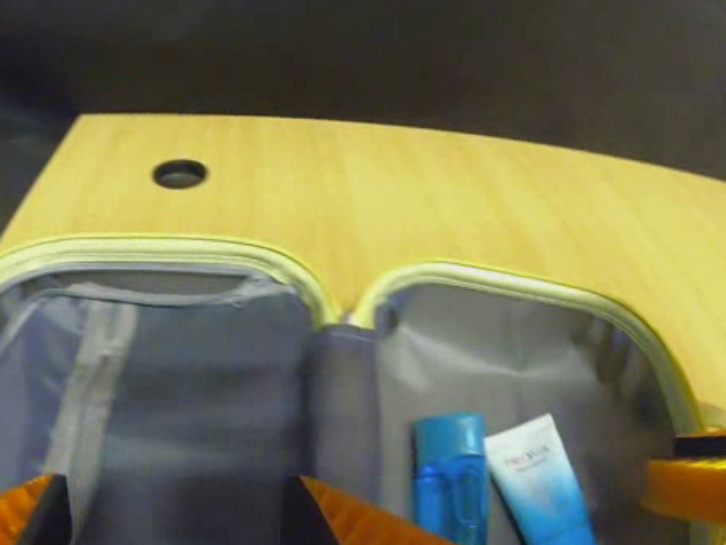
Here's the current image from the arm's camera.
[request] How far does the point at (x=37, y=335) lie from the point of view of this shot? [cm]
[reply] 27.2 cm
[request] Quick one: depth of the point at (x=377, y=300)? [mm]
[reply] 316 mm
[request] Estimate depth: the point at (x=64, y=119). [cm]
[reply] 54.2 cm
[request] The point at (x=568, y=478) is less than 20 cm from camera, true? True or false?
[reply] false
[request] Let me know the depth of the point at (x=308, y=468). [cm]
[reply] 22.4 cm
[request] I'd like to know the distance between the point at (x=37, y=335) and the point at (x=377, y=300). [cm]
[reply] 21.6 cm
